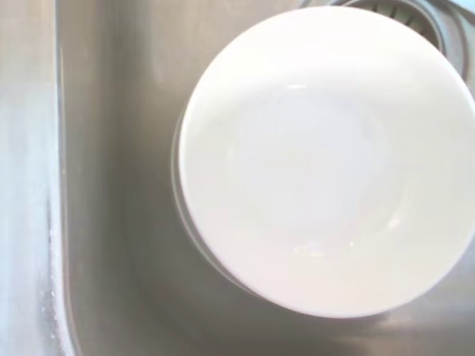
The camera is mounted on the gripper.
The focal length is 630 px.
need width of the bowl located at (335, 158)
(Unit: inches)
It measures about 5.8in.
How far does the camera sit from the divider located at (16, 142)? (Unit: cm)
The camera is 21.2cm from the divider located at (16, 142).
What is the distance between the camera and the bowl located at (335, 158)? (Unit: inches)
Looks like 12.7in.
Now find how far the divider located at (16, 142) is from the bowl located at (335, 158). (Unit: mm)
Close to 175mm.
